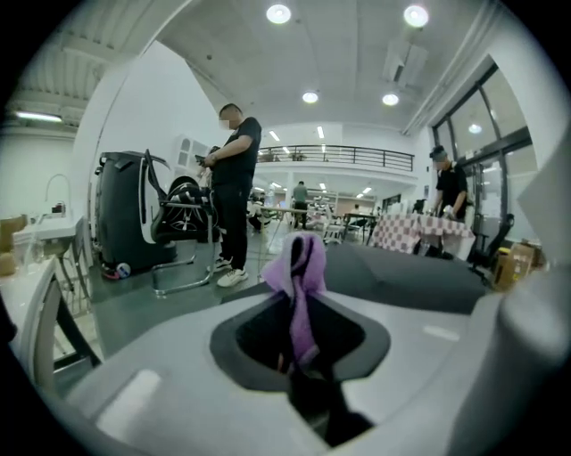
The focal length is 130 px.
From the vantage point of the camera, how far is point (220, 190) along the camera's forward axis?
3.175 feet

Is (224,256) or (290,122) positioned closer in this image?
(224,256)

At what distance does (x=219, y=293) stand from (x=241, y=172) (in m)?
0.97

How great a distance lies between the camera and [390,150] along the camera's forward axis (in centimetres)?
443.2

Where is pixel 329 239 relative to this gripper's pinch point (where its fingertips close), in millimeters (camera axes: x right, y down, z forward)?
(855, 263, 2868)

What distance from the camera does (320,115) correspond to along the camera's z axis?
4.93 metres

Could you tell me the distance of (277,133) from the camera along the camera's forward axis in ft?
21.45

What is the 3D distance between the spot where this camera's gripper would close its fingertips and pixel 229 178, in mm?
1063

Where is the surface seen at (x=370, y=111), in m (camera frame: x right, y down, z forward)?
(3.355, -4.843, 4.185)

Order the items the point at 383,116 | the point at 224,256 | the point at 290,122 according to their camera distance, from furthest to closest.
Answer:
the point at 290,122 → the point at 383,116 → the point at 224,256

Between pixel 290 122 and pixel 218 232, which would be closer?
pixel 218 232

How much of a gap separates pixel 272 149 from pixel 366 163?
4.53 m

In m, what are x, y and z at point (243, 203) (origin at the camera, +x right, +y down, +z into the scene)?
(-0.382, -0.173, 1.017)

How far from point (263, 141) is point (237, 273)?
26.897 ft

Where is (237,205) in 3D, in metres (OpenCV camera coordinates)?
(-0.417, -0.156, 0.992)

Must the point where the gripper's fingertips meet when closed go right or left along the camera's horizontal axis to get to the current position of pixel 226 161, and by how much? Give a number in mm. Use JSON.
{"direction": "left", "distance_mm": 518}

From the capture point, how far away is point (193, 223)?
88.7 centimetres

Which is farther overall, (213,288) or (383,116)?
(383,116)

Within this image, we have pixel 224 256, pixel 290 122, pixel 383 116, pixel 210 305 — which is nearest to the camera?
pixel 210 305

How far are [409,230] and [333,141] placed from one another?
22.451ft

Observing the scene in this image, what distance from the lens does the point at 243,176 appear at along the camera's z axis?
1.00m

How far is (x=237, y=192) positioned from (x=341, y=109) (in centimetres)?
645.8

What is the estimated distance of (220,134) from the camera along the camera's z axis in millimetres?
2863

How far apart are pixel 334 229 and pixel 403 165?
4.79 m

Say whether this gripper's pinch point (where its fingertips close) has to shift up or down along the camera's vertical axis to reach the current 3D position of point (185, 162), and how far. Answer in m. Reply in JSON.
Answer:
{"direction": "up", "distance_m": 1.271}

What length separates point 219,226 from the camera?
3.457ft

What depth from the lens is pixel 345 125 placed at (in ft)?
16.30
